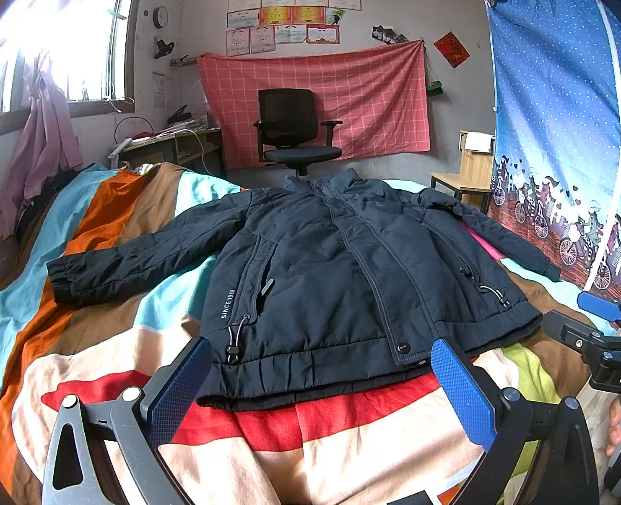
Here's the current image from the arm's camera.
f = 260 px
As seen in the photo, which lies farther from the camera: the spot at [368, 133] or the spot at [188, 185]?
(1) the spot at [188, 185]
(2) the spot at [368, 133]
2

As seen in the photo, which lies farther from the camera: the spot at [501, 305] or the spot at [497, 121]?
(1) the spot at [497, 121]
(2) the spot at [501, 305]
1

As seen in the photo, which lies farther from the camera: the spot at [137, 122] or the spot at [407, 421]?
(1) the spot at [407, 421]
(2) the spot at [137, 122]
2

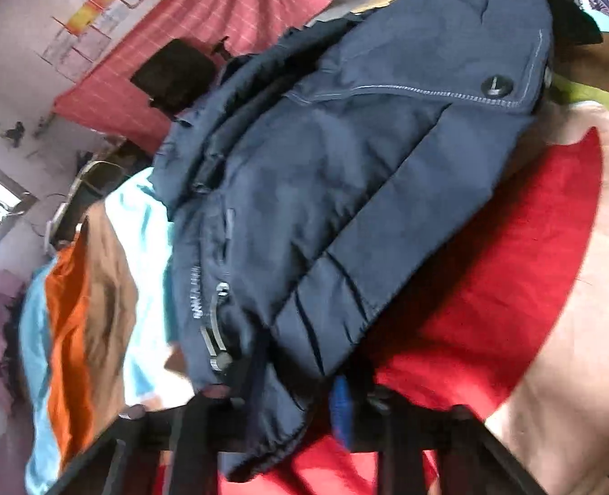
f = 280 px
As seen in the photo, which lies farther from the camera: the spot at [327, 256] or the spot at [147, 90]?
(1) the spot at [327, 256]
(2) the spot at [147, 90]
2

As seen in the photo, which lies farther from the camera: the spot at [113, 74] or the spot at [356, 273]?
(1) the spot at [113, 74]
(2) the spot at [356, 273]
1

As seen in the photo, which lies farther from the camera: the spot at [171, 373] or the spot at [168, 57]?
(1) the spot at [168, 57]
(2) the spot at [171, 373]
1

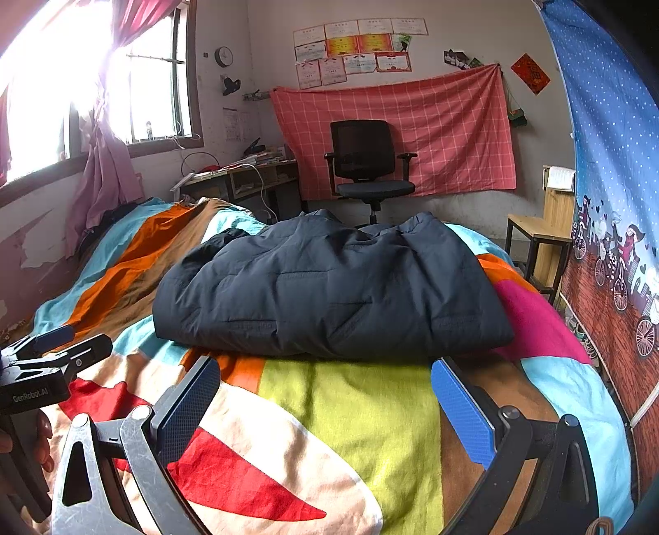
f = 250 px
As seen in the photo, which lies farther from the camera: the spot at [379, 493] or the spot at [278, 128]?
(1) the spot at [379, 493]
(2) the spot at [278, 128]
2

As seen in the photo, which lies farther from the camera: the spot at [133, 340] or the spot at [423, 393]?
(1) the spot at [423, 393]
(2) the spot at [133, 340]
2

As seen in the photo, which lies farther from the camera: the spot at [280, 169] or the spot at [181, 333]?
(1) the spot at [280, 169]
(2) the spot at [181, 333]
1

